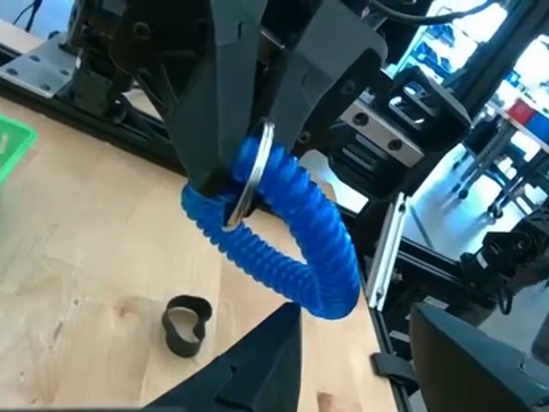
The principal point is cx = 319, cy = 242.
Query: Where is the black clip located with respect to the camera? Answer as x, y, z in cm, with axes x forward, y right, z down.
Result: (31.1, -9.7, 7.8)
Query: Give three numbers, x, y, z, in cm: the position of the blue coil relative to the camera, with axes x forward, y right, z down.
Result: (9.6, 0.0, 1.0)
